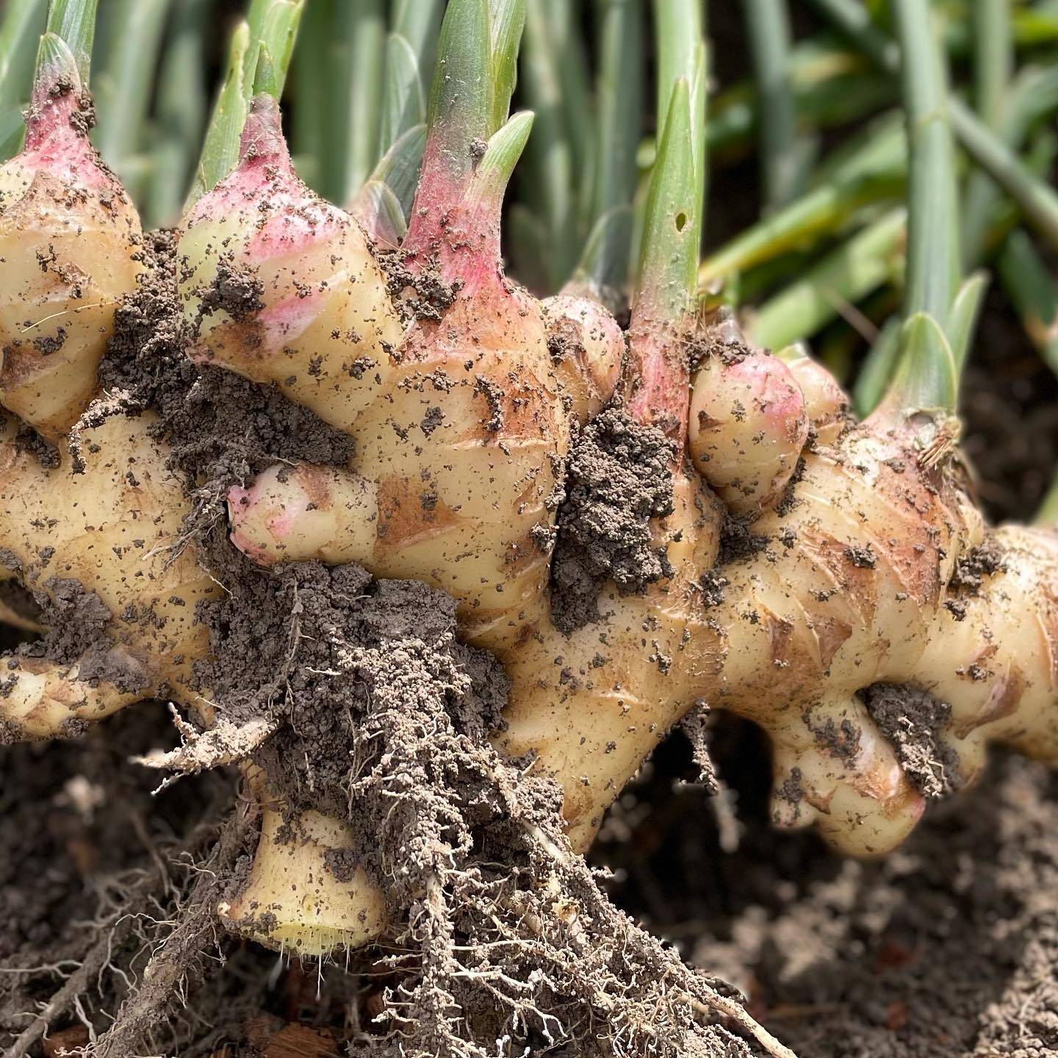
From this photo, how wide is the green stalk at (817,206) (centimeters)?
1.0 cm
real length of the pink tipped bud at (285,283) (centimeters)?
5.1 cm
Quick check: width of the green leaf at (671,219) (centimeters)?
0.9 cm
How about the pink tipped bud at (285,283), does it exceed 6 cm across? True or false?
False
Order the green leaf at (671,219) and the pink tipped bud at (285,283) by distance to the camera: which is closest?
The pink tipped bud
depth of the green stalk at (817,206)
Report lengths in centimeters.
38.6 cm
